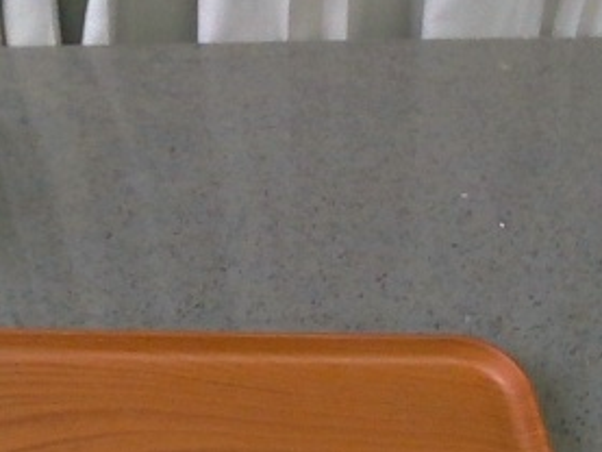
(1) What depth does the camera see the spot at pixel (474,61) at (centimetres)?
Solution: 69.8
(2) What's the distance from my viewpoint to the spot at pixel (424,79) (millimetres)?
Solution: 674
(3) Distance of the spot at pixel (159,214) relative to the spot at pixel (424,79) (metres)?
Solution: 0.257
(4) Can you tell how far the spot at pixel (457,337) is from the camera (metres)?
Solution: 0.434
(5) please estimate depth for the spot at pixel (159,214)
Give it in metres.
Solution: 0.526
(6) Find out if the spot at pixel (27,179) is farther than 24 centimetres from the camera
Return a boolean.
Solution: true
